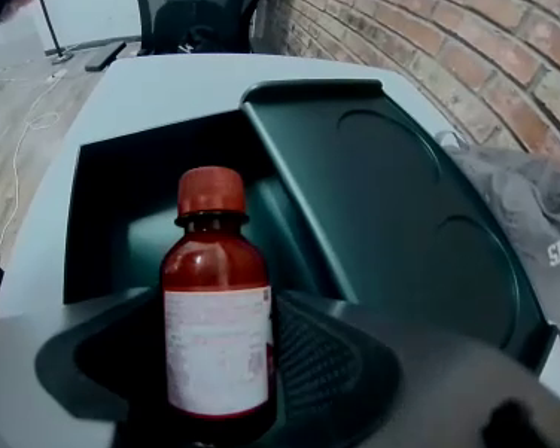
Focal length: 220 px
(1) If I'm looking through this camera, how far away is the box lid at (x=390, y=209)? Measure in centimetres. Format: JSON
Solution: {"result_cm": 12.9}
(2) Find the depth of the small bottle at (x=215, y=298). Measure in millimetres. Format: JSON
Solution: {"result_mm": 77}
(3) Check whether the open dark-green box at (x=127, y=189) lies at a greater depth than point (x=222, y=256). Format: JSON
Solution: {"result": true}
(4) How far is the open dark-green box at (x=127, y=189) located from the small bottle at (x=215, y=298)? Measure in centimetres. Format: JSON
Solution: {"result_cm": 13.2}
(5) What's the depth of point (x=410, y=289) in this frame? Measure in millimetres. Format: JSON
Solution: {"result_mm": 110}
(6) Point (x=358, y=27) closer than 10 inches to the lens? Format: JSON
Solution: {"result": false}
